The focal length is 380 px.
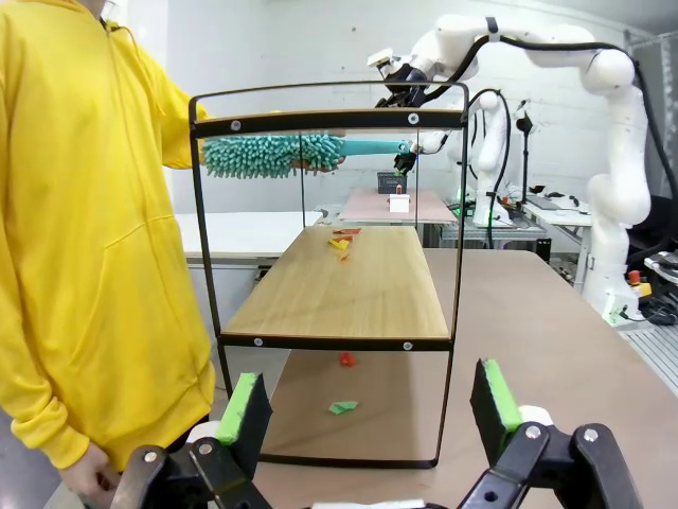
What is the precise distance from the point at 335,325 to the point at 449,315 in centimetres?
40.8

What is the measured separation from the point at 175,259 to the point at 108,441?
0.885 ft

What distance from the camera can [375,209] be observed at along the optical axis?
2.037 m

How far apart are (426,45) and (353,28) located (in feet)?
8.791

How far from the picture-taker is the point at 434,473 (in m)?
0.353

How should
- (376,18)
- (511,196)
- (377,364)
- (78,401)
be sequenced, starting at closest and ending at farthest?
(78,401)
(377,364)
(511,196)
(376,18)

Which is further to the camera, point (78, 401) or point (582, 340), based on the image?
point (582, 340)

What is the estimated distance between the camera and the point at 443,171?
3027 mm

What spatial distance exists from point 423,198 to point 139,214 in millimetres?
2039

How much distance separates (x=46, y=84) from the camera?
263 mm

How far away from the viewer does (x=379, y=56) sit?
762 mm

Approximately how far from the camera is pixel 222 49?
84.70 inches

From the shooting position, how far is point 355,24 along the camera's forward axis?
2.905 meters

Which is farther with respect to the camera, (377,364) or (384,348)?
(377,364)

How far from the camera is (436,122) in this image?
247 millimetres

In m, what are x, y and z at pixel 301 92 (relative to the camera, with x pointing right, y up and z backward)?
(-0.409, 1.622, -3.150)

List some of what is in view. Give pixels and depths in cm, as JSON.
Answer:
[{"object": "shelf", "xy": [339, 287], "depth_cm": 41.2}]

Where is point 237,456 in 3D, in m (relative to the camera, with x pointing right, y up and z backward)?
(-0.033, -0.055, -0.103)
